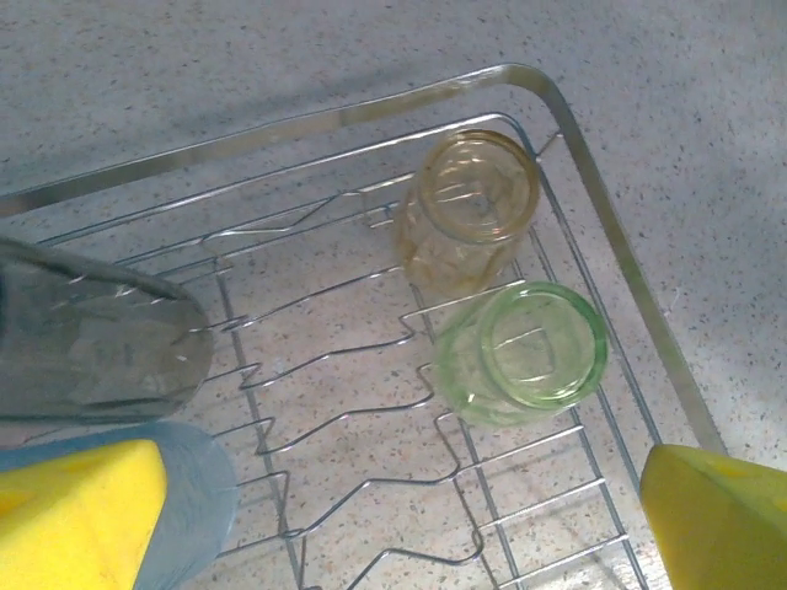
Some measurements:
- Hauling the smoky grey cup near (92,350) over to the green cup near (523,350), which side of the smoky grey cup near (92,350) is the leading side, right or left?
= right
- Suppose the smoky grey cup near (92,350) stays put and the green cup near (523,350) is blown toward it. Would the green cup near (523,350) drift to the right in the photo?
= no
